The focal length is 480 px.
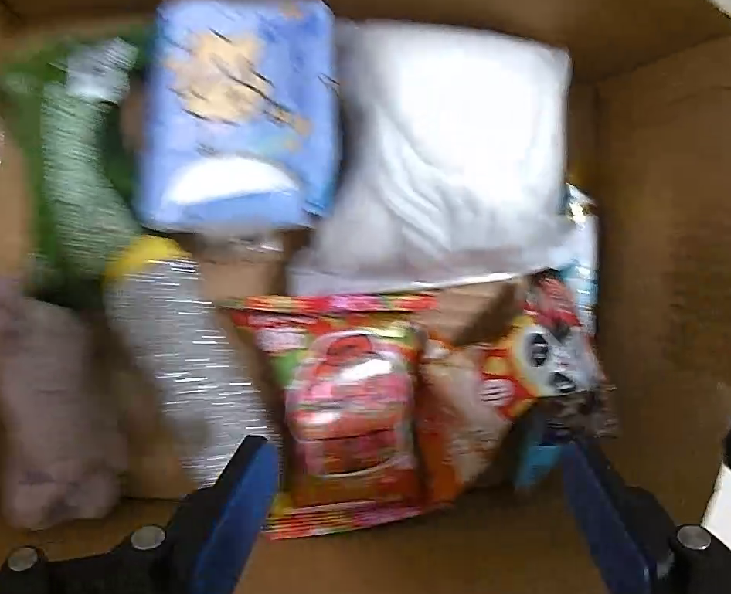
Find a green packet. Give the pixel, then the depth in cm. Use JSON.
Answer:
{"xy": [76, 168], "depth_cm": 14.2}

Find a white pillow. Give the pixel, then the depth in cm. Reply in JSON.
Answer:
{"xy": [454, 137], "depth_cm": 16.6}

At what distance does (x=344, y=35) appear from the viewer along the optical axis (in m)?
0.17

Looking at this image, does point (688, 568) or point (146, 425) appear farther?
point (146, 425)

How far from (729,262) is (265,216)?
19.2 cm

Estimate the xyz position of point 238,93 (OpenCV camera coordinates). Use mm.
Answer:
(-51, -80, 170)

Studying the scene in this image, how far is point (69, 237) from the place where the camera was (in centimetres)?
15.2

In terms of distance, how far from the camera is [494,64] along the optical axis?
6.59 inches

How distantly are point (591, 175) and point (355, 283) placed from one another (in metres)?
0.15

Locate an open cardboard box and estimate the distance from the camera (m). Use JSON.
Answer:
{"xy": [660, 221], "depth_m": 0.194}

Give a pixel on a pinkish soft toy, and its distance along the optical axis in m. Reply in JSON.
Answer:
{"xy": [42, 399], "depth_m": 0.150}

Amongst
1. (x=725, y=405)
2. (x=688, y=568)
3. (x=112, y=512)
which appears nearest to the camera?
(x=688, y=568)

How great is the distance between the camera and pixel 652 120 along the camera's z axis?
19.4 cm

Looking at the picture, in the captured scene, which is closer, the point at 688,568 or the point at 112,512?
the point at 688,568

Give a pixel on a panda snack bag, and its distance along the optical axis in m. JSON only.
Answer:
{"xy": [538, 361], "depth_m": 0.187}

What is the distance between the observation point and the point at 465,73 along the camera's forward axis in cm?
16.4

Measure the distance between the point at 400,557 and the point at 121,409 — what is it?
0.14 metres

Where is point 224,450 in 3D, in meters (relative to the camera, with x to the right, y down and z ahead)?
(-0.057, 0.060, 0.177)

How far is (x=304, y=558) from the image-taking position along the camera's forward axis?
0.17 m

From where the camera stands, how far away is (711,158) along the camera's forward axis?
162mm

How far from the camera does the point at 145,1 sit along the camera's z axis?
6.89 inches

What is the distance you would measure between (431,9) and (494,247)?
0.377 feet

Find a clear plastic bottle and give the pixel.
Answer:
(189, 361)
